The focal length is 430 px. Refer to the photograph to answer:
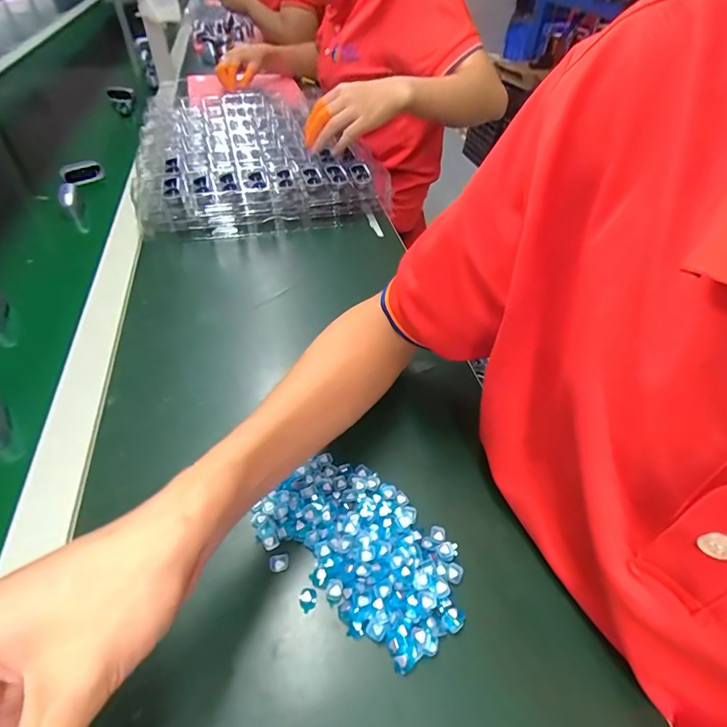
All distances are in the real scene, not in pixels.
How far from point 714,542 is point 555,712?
200 millimetres

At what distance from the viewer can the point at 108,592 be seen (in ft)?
0.53

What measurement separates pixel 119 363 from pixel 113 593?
296 millimetres

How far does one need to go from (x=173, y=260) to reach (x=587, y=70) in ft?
1.61

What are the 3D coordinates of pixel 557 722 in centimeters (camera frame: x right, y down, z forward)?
(12.7, 23.4, 27.8)

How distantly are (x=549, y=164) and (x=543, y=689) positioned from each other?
336mm

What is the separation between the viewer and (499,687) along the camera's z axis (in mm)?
301

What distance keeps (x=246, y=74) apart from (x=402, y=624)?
1145 millimetres

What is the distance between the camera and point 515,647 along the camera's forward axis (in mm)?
316

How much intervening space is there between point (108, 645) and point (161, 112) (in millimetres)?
873

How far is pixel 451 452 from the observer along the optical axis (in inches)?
15.64

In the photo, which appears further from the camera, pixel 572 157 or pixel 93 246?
pixel 93 246

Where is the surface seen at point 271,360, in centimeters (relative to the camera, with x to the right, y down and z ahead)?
(-9.5, -0.3, 43.7)

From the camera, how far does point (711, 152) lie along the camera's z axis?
0.16 m

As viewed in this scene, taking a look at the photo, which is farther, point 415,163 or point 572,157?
point 415,163

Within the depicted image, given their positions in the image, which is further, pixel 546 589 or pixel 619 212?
pixel 546 589

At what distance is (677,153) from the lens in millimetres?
171

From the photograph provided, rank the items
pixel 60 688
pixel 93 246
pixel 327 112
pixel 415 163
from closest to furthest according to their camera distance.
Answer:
pixel 60 688 → pixel 327 112 → pixel 93 246 → pixel 415 163

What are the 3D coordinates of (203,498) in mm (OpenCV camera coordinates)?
(-74, 63, 198)

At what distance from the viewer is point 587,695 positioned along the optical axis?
28.5 centimetres

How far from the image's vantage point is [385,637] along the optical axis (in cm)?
26.1

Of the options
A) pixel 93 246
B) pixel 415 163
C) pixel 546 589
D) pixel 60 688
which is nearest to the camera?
pixel 60 688

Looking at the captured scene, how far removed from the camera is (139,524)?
0.600 ft
